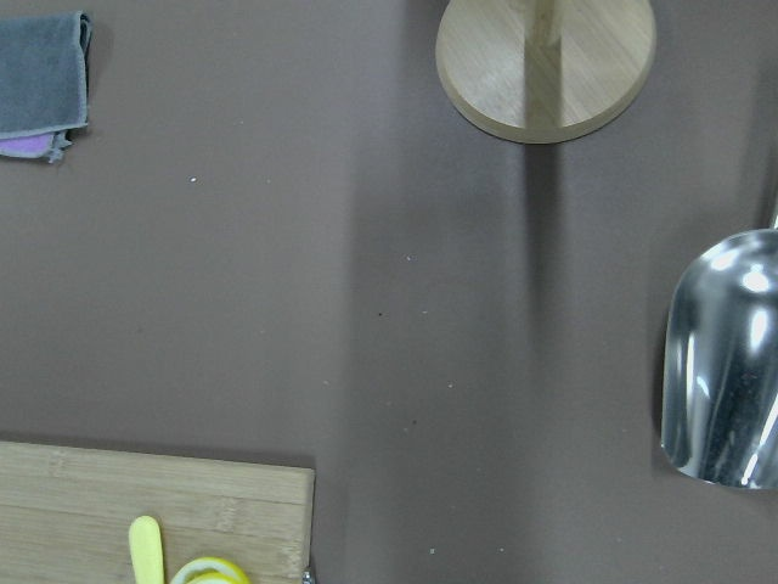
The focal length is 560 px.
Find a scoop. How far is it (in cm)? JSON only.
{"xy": [720, 428], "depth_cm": 31.8}
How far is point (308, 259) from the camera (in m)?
0.407
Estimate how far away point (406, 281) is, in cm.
39.0
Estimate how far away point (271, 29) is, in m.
0.448
